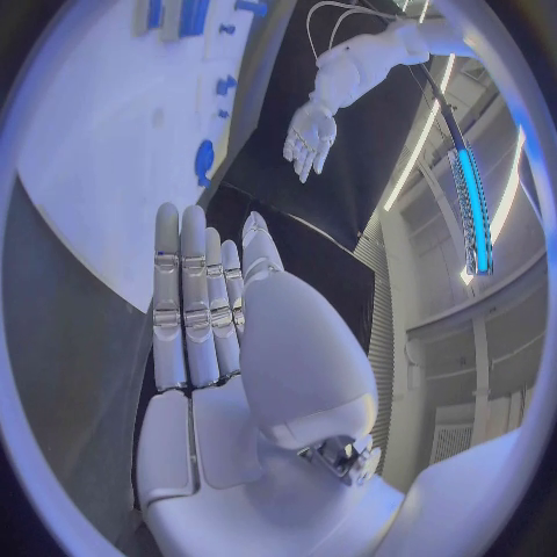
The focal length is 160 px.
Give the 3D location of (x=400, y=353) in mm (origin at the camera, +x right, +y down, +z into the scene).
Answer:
(1385, 661, 1293)

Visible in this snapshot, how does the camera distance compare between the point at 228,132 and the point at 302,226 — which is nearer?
the point at 228,132

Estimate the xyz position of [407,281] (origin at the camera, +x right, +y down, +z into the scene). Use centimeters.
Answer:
(181.4, 4.5, 165.5)

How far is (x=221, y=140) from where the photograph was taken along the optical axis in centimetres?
31.5

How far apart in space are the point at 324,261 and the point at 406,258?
180.9 centimetres

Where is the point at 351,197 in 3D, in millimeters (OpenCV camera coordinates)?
(533, -435, 945)

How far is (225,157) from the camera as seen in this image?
0.405 meters

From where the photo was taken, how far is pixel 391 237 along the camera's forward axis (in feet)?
5.791

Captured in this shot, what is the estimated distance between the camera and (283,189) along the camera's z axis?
90.7 cm

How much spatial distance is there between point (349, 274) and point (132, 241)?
118.2 cm

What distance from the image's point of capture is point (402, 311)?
1.453 metres

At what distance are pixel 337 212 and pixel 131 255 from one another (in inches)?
44.36

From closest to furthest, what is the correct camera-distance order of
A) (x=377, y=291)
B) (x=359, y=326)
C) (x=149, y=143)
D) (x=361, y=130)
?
(x=149, y=143), (x=361, y=130), (x=359, y=326), (x=377, y=291)

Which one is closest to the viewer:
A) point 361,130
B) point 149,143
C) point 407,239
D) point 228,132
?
point 149,143

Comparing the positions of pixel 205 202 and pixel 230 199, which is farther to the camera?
pixel 230 199

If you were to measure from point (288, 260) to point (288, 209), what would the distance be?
289 millimetres

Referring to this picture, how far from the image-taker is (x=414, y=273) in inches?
69.78

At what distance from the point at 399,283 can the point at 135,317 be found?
2.247 m

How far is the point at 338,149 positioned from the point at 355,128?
0.148 m

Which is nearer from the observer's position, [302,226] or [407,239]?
[302,226]

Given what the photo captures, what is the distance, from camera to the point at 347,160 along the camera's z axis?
31.15 inches

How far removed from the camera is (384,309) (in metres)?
1.347

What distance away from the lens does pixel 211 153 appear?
256mm
